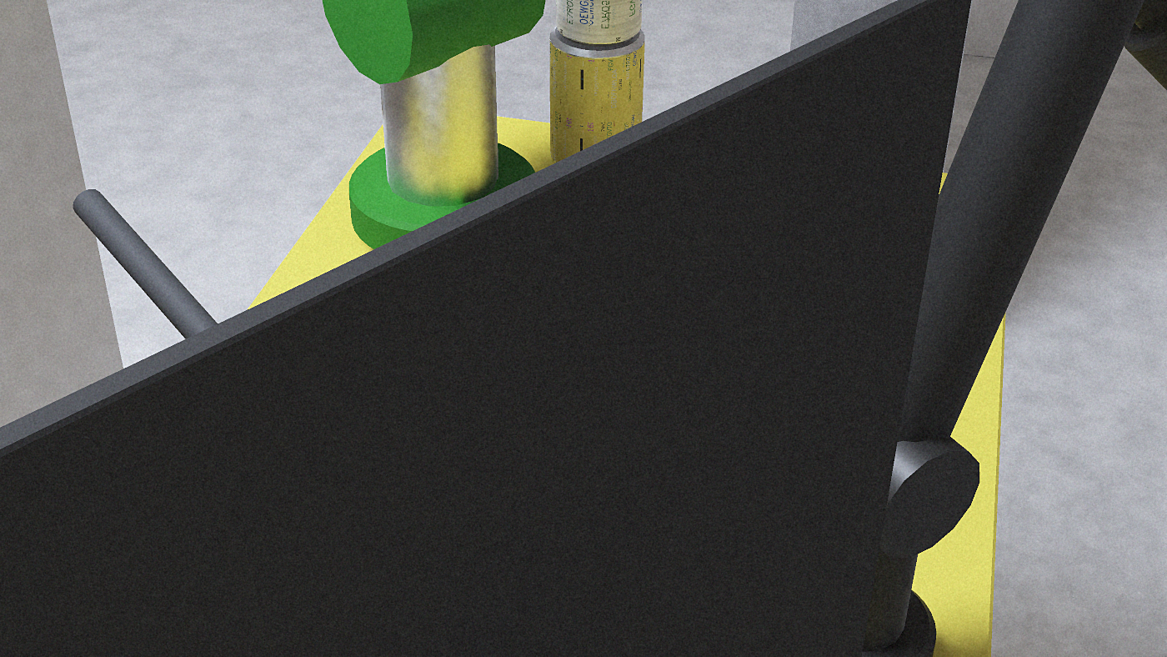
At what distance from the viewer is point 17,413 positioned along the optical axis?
1.429 metres

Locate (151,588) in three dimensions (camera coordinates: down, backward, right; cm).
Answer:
(5.7, -33.7, -9.4)

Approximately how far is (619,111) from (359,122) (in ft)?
5.813

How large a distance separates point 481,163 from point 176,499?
2.663ft

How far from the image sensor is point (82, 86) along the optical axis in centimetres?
301.4

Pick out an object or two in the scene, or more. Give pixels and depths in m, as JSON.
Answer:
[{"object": "can", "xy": [593, 92], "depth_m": 1.189}]

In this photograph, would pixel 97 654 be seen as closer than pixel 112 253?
Yes

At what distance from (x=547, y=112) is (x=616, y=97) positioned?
176.8 centimetres

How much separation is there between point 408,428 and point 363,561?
37mm

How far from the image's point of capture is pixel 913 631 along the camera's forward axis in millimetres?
799

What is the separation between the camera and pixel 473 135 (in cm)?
110.8

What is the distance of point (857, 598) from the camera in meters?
0.626

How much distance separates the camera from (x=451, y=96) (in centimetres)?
108.1

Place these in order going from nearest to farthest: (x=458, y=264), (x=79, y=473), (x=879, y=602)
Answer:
(x=79, y=473) < (x=458, y=264) < (x=879, y=602)

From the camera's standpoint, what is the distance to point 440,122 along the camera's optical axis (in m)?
1.092

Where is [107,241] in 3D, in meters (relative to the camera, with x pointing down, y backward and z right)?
(-0.059, -1.044, -0.322)

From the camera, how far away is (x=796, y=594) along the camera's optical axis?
1.908ft

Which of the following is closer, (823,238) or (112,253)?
(823,238)
